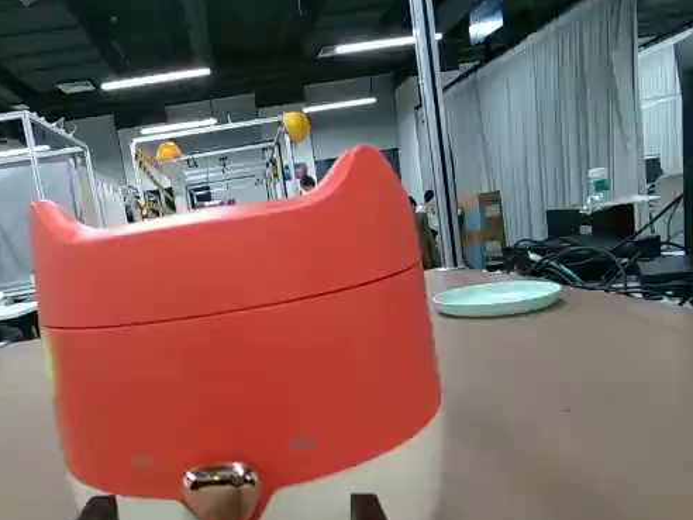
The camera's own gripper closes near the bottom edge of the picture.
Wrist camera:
Input: To aim the TCP right at the lid at (227, 258), is that up or down in the image? Tell me briefly.
Output: Up in the wrist-cam view.
Input: How much more forward travel do the fingers need to be level with the lid at (227, 258)? Tell me briefly.
Output: 0.028 meters or so.
Input: how far left or right do the fingers have to go to be in line with the lid at (227, 258)
Tell me briefly.
Output: My estimate is 0.005 meters to the left.
